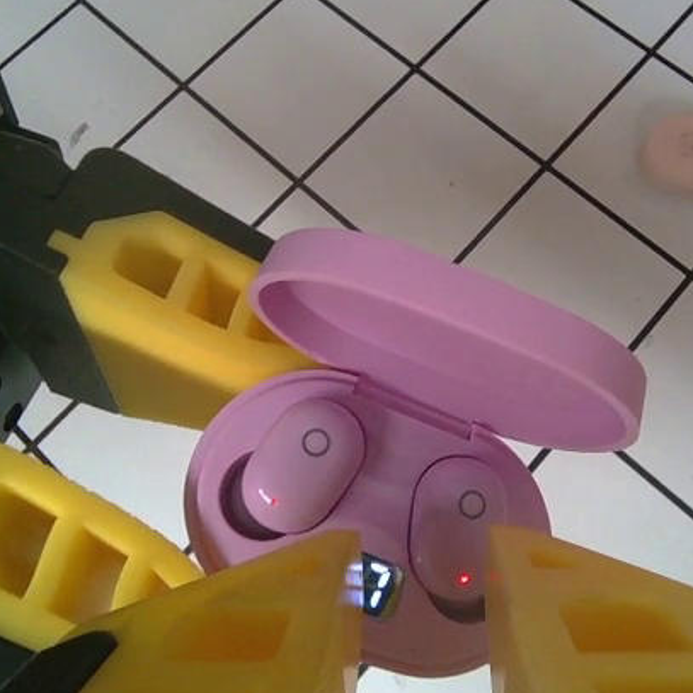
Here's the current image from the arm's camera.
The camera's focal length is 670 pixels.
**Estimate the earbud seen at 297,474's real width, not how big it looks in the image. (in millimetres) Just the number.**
15

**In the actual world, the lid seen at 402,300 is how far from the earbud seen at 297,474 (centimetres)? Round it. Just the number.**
3

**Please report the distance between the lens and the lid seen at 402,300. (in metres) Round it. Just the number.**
0.08

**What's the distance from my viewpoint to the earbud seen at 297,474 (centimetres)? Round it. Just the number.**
10

